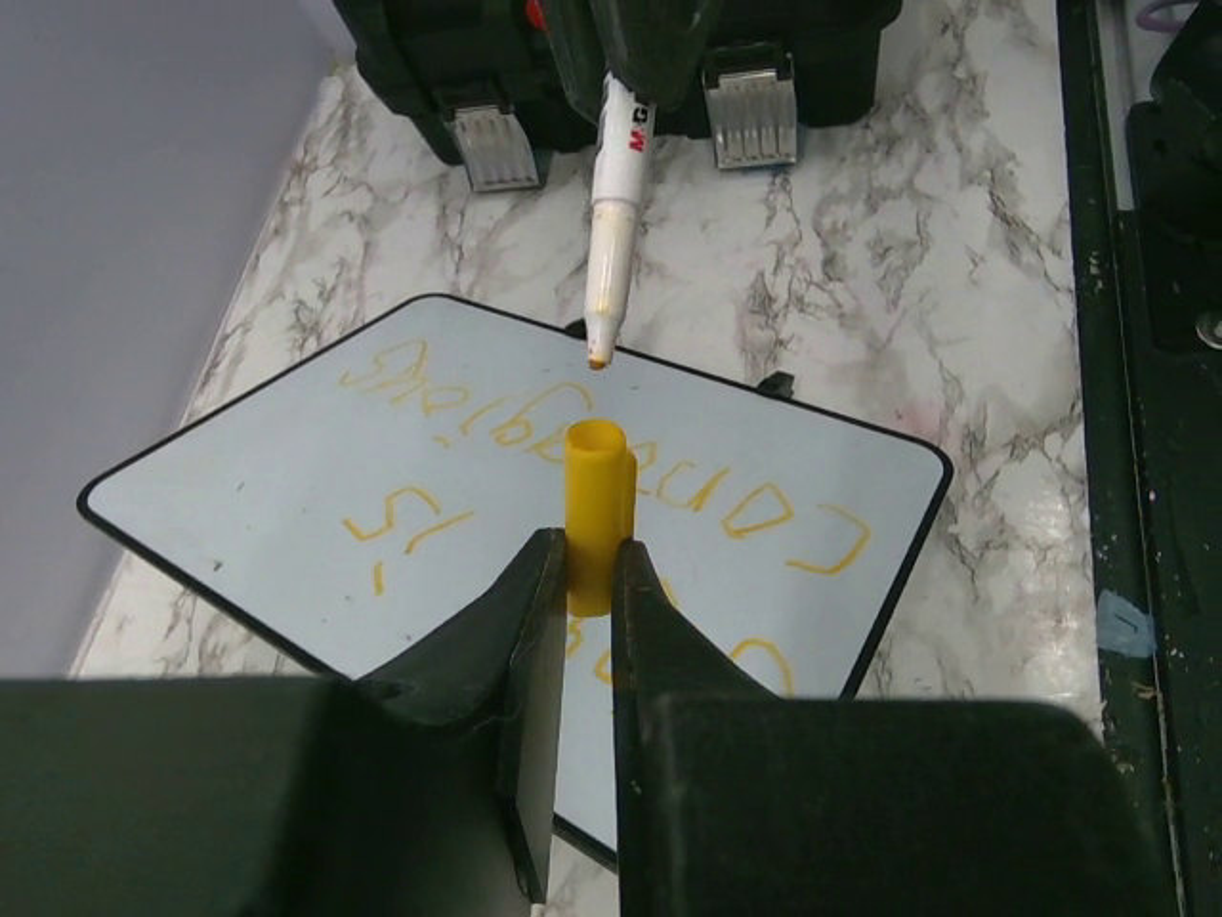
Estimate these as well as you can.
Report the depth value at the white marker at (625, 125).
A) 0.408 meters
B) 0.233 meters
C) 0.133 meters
C
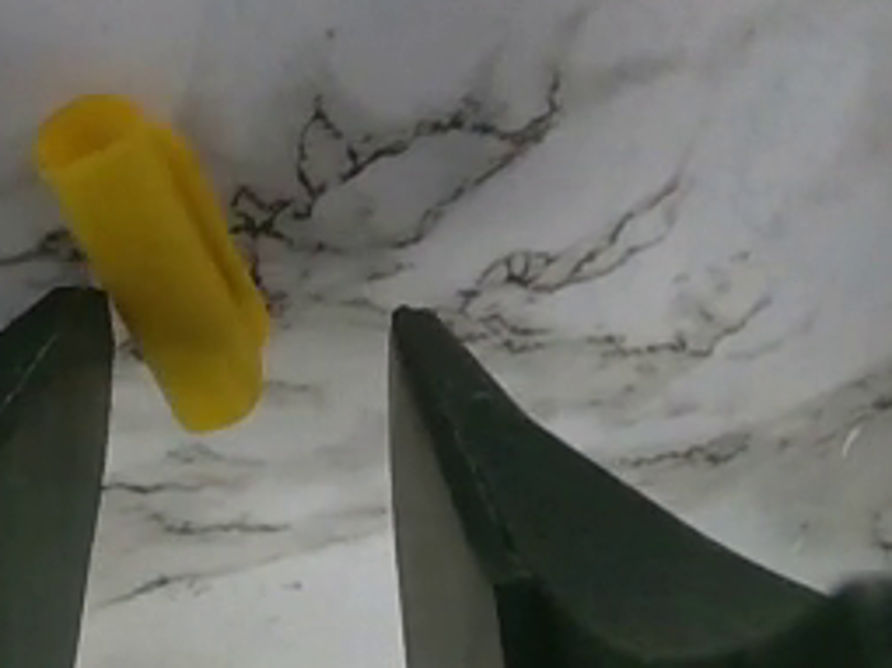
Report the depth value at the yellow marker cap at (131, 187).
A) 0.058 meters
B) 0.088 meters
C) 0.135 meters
C
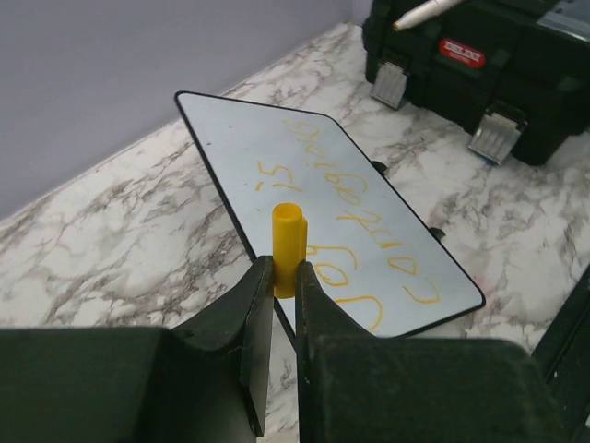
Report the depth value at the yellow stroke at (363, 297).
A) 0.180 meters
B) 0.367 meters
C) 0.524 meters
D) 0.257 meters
B
